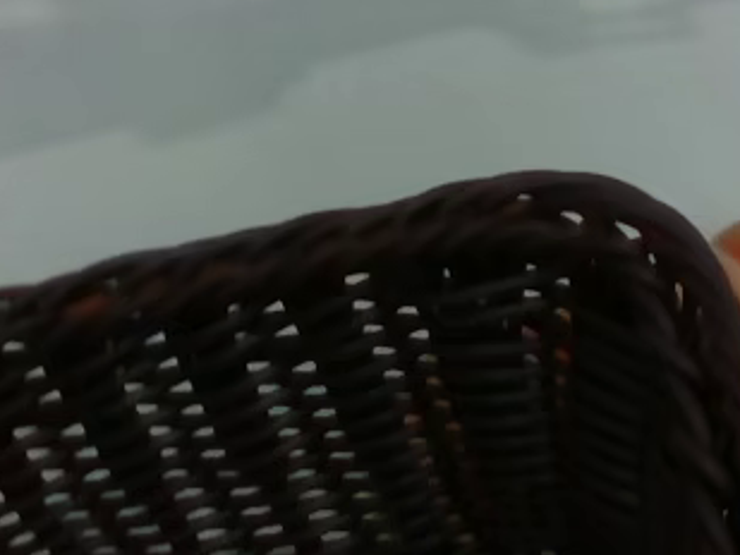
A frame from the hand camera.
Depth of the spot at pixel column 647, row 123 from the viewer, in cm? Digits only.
45.6
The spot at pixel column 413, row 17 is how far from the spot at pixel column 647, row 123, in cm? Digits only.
8.9
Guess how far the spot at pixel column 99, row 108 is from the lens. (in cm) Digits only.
45.9
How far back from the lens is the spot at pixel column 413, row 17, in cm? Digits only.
48.7
